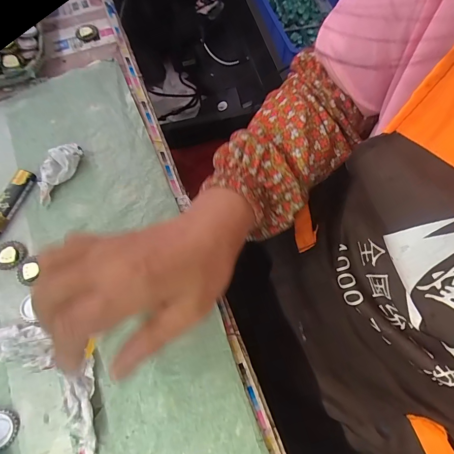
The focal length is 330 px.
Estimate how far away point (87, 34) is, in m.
0.432
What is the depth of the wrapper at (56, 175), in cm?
34.5
